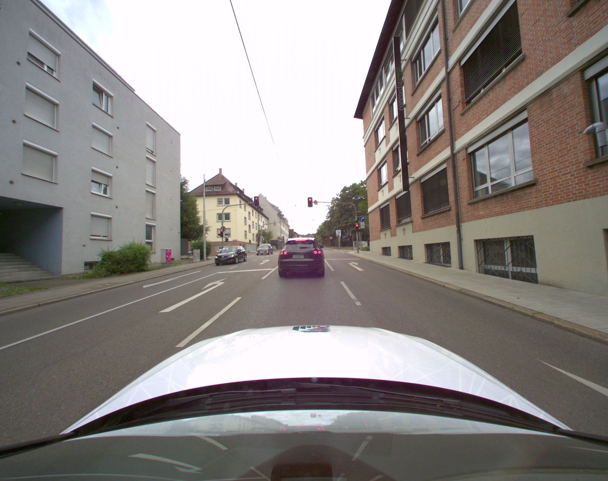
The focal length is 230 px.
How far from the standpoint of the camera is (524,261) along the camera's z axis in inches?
283

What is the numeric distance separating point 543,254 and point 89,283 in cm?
1677

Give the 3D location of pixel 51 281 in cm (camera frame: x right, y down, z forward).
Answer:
(-1242, 200, 1101)

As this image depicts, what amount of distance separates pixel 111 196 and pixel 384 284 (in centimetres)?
1778

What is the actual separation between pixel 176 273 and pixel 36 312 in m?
7.49

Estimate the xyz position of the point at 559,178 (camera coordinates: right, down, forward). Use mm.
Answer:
(6479, -1540, 5873)

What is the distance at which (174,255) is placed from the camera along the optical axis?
21647mm

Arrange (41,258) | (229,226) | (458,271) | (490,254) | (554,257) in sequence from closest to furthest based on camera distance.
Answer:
(554,257) < (490,254) < (458,271) < (41,258) < (229,226)

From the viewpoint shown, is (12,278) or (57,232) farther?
(57,232)

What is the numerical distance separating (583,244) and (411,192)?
9.47 m

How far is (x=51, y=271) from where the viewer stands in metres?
11.9

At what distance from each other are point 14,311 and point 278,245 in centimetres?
6715

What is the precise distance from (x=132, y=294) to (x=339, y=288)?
709 centimetres

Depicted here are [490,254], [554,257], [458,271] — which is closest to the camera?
[554,257]

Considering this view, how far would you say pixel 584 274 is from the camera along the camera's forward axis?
536cm

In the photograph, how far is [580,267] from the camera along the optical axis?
5.45m

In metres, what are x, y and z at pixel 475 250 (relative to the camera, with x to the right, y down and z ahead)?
(6.57, 0.43, 8.95)

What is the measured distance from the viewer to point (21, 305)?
674 centimetres

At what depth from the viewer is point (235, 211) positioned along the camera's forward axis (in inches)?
1682

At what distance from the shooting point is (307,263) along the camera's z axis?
9.02 metres

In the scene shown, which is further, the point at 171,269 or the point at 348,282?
the point at 171,269

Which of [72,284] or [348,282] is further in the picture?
[72,284]

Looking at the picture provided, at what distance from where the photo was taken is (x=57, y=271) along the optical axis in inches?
468
